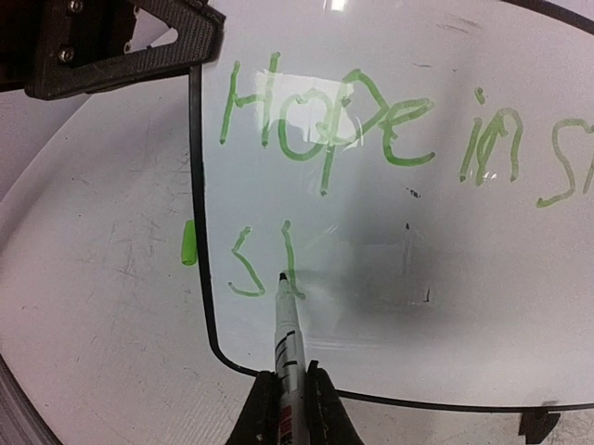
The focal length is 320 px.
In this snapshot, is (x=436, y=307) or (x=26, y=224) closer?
(x=436, y=307)

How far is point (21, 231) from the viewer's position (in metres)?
0.341

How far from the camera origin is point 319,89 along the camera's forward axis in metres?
0.110

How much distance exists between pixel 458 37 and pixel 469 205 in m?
0.063

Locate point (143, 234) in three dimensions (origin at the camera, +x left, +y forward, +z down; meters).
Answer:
(0.146, 0.297, 0.010)

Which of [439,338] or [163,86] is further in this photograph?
[163,86]

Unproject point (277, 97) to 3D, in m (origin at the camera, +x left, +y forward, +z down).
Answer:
(0.004, 0.115, -0.048)

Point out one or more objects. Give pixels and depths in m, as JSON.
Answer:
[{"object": "marker", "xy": [286, 342], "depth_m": 0.102}]

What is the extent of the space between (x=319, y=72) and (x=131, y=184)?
302 mm

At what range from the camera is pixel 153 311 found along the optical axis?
252 mm

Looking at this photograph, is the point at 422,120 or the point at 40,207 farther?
the point at 40,207

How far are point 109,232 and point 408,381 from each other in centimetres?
31.1

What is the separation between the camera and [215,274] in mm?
158

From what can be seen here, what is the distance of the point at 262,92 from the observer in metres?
0.116

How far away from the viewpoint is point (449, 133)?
0.102 meters

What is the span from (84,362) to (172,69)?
0.265 meters

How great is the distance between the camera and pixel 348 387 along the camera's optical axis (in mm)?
166

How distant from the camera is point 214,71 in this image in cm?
11.7
